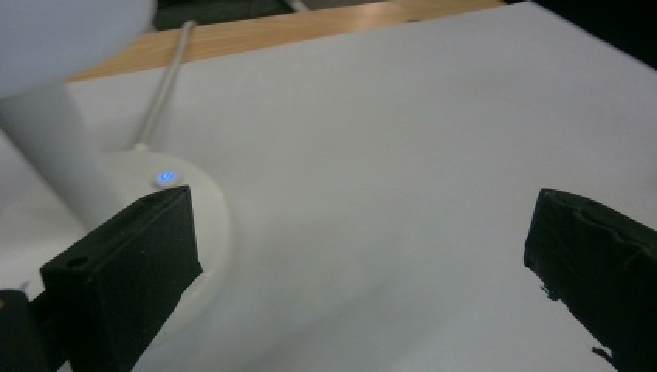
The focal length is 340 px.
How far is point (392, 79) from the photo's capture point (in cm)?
35.2

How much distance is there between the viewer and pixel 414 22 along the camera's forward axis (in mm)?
448

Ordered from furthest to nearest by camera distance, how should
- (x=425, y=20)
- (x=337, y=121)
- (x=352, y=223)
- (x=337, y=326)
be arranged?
(x=425, y=20), (x=337, y=121), (x=352, y=223), (x=337, y=326)

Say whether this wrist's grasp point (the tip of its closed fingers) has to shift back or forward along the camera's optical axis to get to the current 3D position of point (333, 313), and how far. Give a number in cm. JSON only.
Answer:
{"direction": "forward", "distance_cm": 7.9}

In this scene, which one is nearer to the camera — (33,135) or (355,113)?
(33,135)

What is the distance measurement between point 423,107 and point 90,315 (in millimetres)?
322

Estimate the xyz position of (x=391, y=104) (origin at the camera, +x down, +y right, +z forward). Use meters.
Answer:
(-0.078, 0.062, 0.325)

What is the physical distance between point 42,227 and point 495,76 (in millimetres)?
437

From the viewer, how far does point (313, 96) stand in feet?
1.021

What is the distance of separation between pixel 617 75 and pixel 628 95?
0.162 ft

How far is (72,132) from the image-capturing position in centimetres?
11.4

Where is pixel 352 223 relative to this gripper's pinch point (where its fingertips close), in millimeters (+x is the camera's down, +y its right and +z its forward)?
(20, 7, 119)

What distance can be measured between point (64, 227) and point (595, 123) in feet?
1.592

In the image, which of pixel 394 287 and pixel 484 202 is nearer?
pixel 394 287

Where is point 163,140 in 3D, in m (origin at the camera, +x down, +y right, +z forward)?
(-0.034, -0.122, 0.249)

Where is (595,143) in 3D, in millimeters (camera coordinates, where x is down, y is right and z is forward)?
(-44, 279, 344)

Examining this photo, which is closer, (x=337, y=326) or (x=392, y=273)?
(x=337, y=326)

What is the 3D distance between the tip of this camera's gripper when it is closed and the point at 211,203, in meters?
0.107

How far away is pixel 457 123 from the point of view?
0.324m

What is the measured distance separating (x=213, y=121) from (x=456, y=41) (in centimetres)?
33.6

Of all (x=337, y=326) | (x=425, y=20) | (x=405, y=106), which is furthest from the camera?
(x=425, y=20)

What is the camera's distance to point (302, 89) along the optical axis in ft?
1.037

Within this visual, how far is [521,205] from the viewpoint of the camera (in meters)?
0.270

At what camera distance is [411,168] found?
0.275 meters

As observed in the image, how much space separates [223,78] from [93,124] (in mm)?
112

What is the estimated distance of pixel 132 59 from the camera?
0.309m

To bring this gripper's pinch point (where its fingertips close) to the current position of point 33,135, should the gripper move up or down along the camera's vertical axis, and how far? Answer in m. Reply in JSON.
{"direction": "up", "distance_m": 0.023}
